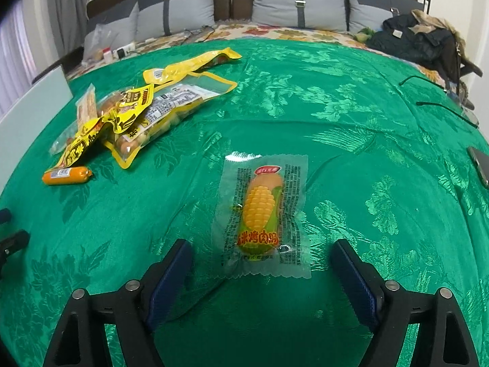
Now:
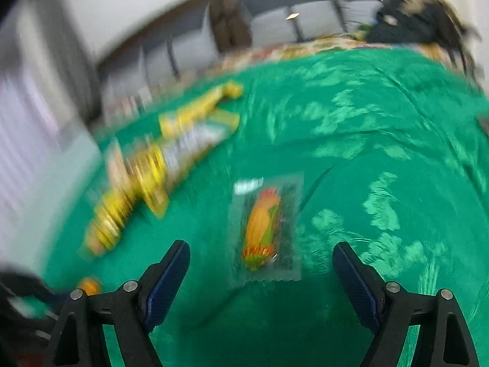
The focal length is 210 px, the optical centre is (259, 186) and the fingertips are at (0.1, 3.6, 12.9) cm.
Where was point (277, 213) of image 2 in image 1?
[281, 197]
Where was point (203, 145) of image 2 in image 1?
[191, 103]
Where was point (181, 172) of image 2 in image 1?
[161, 126]
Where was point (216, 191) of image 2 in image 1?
[201, 155]
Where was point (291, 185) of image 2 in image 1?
[294, 167]
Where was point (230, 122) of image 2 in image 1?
[224, 86]
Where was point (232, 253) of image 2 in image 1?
[222, 234]
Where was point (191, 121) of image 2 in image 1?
[179, 76]
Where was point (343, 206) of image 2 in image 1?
[345, 201]
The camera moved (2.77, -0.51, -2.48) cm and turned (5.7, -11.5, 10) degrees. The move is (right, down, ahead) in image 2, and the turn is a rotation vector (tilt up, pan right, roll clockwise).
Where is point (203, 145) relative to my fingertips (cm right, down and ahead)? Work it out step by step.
Match in image 1: (191, 103)
Lens distortion: too large to triangulate
Depth: about 24.9 cm
Right of the camera: about -7.0 cm
Down from the camera: about -5.1 cm
Offset = (right, down, depth) - fingertips = (-7.0, -5.1, 24.9) - (0.1, 3.6, 12.9) = (-7.1, -8.7, 12.0) cm
Between the fingers? no
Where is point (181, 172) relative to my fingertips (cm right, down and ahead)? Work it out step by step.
Match in image 1: (161, 126)
Lens distortion: too large to triangulate
Depth: about 23.6 cm
Right of the camera: about -9.3 cm
Down from the camera: about -1.7 cm
Offset = (right, down, depth) - fingertips = (-9.3, -1.7, 23.6) - (0.1, 3.6, 12.9) = (-9.4, -5.3, 10.7) cm
Between the fingers? no
